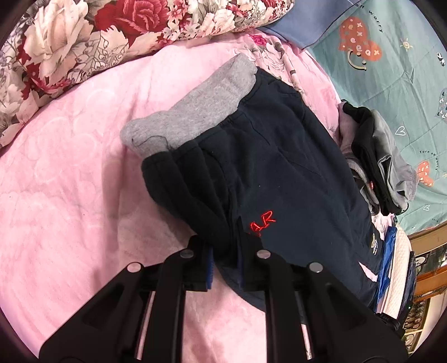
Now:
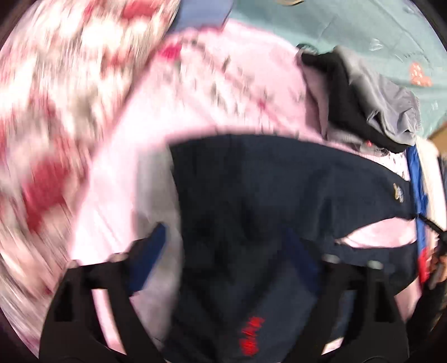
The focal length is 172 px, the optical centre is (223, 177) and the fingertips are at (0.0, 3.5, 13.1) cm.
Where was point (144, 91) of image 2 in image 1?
[231, 44]
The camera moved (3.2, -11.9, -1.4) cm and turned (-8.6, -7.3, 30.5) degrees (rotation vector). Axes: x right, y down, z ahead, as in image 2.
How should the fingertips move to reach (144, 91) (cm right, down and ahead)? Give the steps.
Same point in image 1: (231, 44)
Lens distortion: too large to triangulate
Depth ≈ 22.2 cm
Right of the camera ≈ -12.2 cm
Down from the camera ≈ -13.3 cm
From the fingertips = (right, down, depth) - fingertips = (-12.2, -13.3, 22.2) - (0.0, 3.5, 13.1) = (-12.2, -16.8, 9.1) cm
Between the fingers? no
